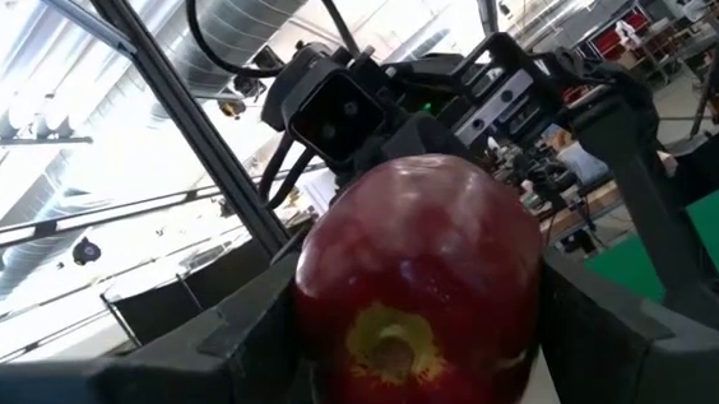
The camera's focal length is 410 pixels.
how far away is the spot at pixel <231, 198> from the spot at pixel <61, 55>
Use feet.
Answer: 7.7
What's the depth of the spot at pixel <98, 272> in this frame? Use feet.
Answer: 12.5
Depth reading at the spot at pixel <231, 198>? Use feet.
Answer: 1.8
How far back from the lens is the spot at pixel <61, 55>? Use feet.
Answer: 7.4
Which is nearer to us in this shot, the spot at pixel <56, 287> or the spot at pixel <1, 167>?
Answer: spot at pixel <1, 167>
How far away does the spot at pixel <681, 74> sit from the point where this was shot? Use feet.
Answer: 14.3
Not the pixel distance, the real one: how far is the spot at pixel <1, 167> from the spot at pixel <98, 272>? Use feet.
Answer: 4.7
